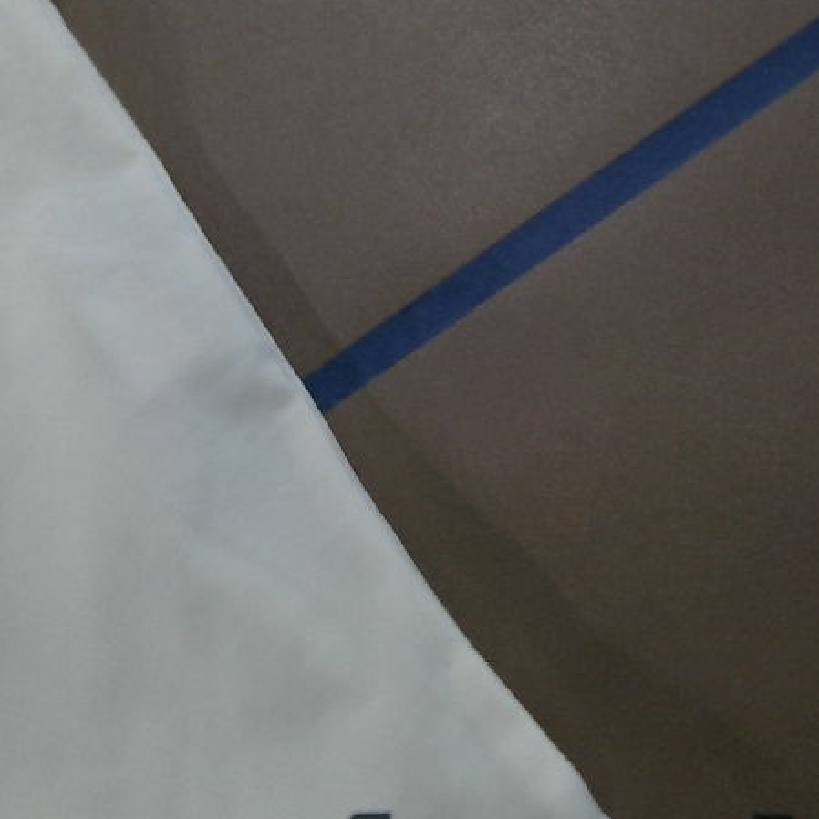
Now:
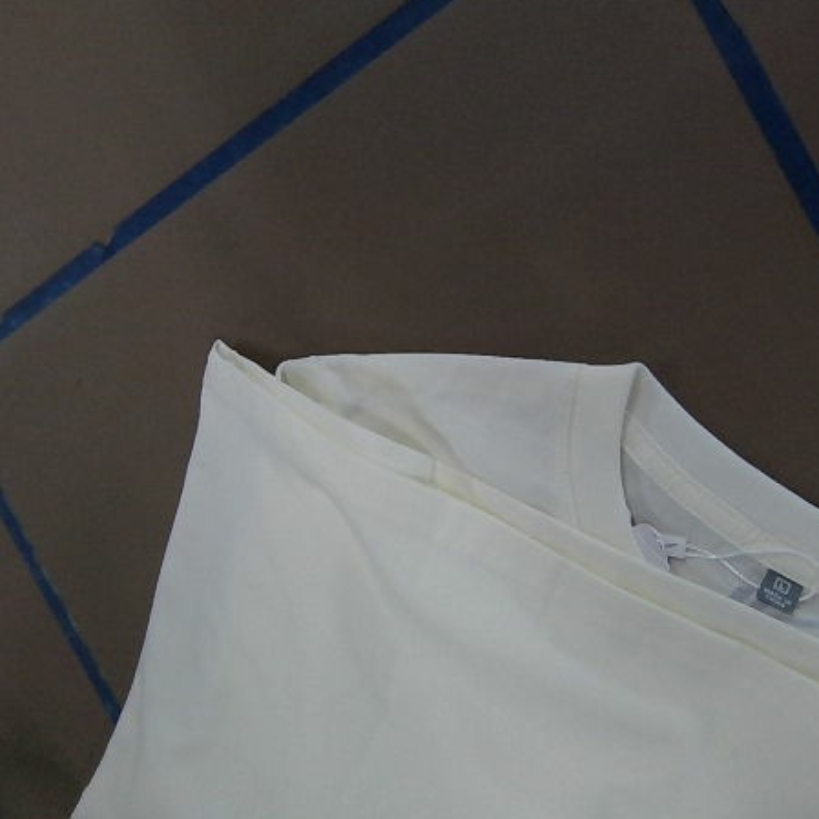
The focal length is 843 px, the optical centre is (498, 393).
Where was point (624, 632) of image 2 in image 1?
out of view
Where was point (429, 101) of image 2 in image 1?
[590, 365]
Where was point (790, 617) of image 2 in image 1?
out of view
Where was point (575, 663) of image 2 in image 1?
out of view
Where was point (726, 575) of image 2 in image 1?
out of view
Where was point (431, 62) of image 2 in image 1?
[590, 304]
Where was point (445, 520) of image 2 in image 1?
out of view
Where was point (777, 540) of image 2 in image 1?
out of view
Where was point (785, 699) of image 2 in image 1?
out of view
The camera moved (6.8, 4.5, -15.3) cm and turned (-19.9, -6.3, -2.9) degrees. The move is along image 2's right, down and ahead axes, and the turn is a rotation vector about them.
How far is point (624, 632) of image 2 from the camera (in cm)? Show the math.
In image 1: out of view, so can't triangulate
Depth ≈ 33.4 cm
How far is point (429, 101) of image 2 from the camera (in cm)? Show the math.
In image 1: (590, 365)
Lens distortion: small
Corrected for the turn = (590, 365) rotated by (19.9, 6.3, 2.9) degrees = (706, 60)
Shift in x = 706 - 429 = 277 px
Pixels from centre = 706 - 498 = 208 px
Depth = (focal length * move right - pixels from centre * move ahead) / shift = (843 * 6.8 - 208 * (-15.3)) / 277 = (5732.4 - (-3182.4)) / 277 = 8914.8 / 277 = 32.2 cm
